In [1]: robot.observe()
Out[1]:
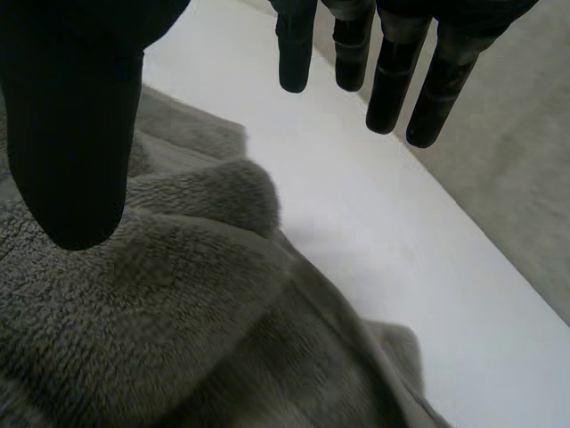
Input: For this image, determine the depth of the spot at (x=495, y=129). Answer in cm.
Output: 52.9cm.
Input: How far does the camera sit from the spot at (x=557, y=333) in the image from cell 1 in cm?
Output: 43.1cm.
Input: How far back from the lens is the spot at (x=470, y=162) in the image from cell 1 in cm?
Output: 55.7cm.
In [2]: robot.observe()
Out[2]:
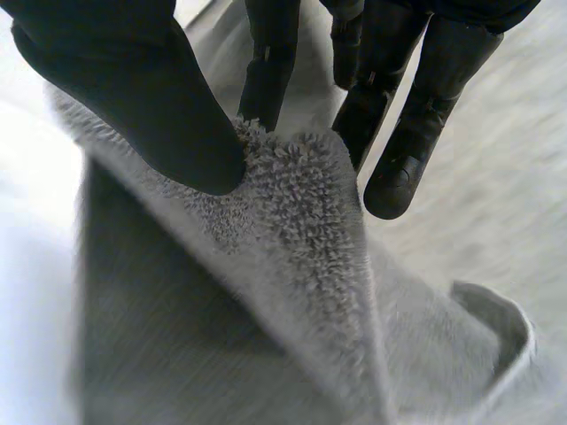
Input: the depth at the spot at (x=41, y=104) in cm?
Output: 73.5cm.
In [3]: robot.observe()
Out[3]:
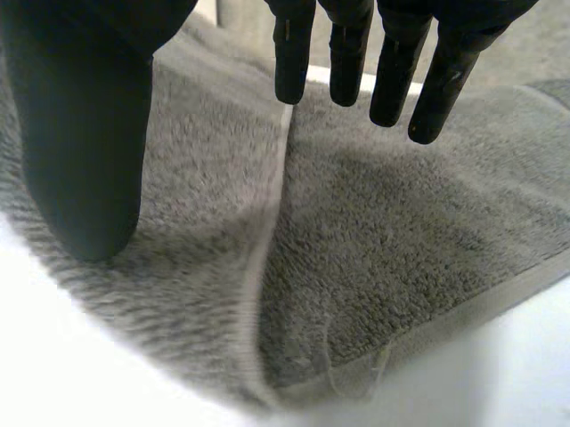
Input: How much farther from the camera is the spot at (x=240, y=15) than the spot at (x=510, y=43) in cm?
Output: 30.6cm.
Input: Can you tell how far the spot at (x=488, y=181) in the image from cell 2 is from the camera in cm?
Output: 51.5cm.
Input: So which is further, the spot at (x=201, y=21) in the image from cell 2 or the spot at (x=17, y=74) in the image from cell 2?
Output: The spot at (x=201, y=21) in the image from cell 2.
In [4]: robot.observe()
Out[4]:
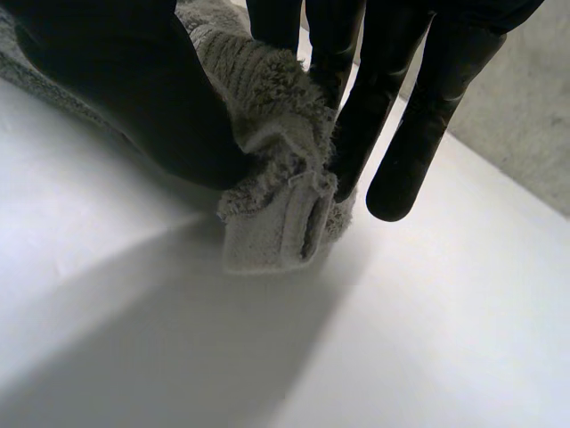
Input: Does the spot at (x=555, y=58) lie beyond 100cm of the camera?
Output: No.
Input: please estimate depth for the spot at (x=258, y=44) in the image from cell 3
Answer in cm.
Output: 79.4cm.
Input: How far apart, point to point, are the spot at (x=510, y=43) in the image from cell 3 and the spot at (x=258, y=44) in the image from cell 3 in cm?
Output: 50.3cm.
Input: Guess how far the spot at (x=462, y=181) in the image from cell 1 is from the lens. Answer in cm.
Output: 56.7cm.
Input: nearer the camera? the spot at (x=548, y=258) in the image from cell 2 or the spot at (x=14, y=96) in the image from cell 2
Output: The spot at (x=548, y=258) in the image from cell 2.
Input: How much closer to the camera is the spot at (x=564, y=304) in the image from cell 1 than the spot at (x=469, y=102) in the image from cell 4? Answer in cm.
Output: 12.9cm.
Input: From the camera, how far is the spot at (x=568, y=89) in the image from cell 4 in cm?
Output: 52.7cm.
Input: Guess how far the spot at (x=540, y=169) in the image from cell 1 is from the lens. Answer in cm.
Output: 48.8cm.
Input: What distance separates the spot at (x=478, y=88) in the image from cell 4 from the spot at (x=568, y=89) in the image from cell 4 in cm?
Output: 12.1cm.
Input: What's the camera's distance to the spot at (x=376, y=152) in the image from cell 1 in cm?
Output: 57.8cm.
